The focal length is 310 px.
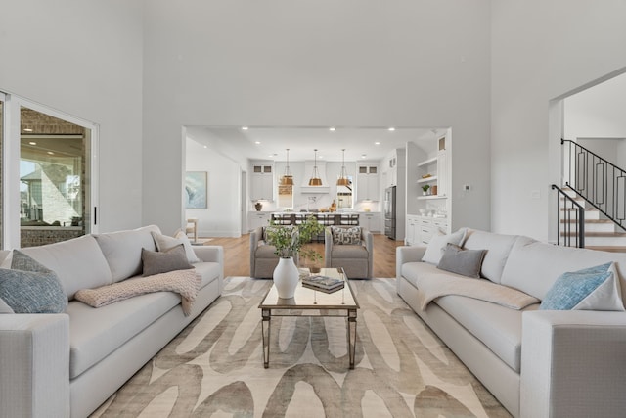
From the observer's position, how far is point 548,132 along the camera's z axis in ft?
13.3

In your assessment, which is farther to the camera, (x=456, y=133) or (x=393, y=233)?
(x=393, y=233)

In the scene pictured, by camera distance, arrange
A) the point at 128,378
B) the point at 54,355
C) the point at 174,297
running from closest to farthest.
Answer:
the point at 54,355 < the point at 128,378 < the point at 174,297

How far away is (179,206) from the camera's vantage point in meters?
5.20

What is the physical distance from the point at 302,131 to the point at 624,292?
6.21 meters

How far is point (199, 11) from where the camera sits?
517cm

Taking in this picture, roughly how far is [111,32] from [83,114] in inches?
53.9

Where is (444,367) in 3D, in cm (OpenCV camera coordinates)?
(96, 116, 229)

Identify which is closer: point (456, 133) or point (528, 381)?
point (528, 381)

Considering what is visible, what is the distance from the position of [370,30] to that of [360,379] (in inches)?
202

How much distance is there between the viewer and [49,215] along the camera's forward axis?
3.54 m

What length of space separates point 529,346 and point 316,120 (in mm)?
4310

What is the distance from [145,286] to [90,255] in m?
0.53

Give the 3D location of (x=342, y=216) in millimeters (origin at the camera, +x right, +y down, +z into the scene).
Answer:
(931, 244, 9805)

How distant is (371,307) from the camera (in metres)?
3.56

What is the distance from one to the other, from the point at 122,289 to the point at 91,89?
3.02 metres

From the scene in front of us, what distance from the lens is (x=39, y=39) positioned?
3229mm

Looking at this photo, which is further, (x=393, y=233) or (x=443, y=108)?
(x=393, y=233)

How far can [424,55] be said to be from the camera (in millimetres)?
5191

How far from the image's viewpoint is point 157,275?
9.33 feet

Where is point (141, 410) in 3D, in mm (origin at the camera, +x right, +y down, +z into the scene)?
(-984, 1155, 1802)

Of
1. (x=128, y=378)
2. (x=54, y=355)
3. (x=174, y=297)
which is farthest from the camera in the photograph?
(x=174, y=297)

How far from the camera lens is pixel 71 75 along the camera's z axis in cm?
370
